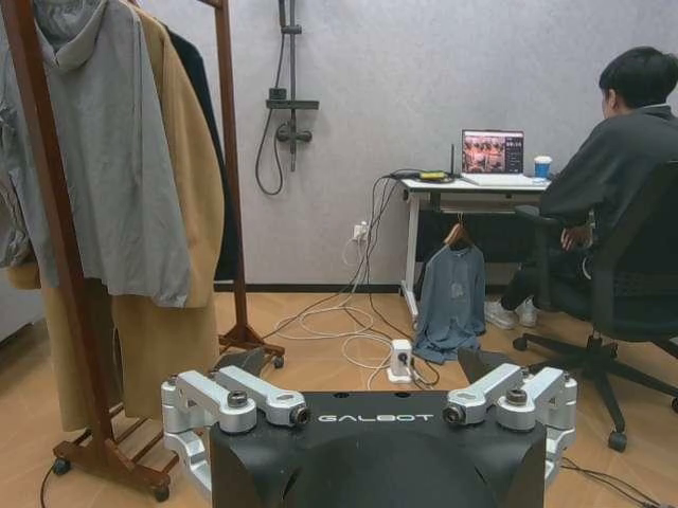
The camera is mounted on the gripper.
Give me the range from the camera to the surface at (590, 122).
7.5 feet
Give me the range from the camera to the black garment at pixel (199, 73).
3.5 feet
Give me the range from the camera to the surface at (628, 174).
4.1 feet
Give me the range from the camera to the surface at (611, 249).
4.0 feet
